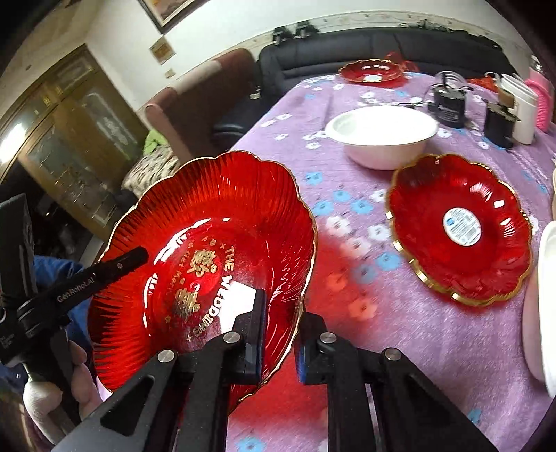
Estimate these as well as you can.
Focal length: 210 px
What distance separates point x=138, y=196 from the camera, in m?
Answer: 1.988 m.
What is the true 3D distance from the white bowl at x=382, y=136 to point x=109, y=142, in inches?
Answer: 127.3 in.
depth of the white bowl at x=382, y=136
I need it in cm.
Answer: 23.1 cm.
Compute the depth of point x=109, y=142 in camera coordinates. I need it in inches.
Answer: 80.5 in.
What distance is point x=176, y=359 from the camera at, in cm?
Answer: 6.3 cm.
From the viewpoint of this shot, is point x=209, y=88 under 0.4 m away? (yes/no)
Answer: No.
